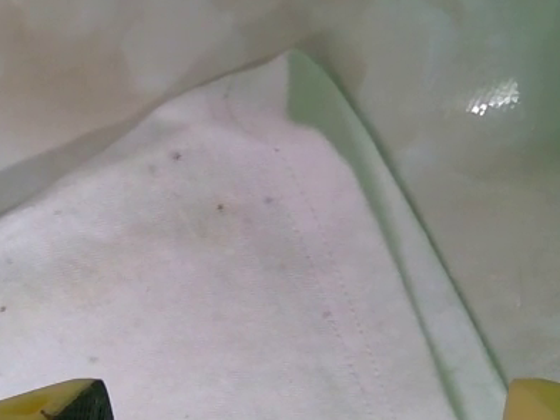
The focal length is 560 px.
<question>Which is more close to camera, point (x=43, y=415) or point (x=433, y=221)?</question>
<answer>point (x=43, y=415)</answer>
<question>How far does point (x=10, y=144) lie from the point of view of this shot, in meters?</question>
<answer>0.138</answer>
<question>camera to point (x=426, y=104) distance pls
Measure in meters.</question>
<answer>0.119</answer>
<question>Distance of point (x=43, y=415) relative to point (x=329, y=190), in meters?</question>
<answer>0.074</answer>
<question>What's the depth to point (x=322, y=372), in meters?</question>
<answer>0.142</answer>
<question>What's the z-distance of point (x=398, y=372) from the camera, in meters?</question>
<answer>0.138</answer>
<question>Looking at this photo, what's the depth of point (x=329, y=190), in meters?</question>
<answer>0.128</answer>
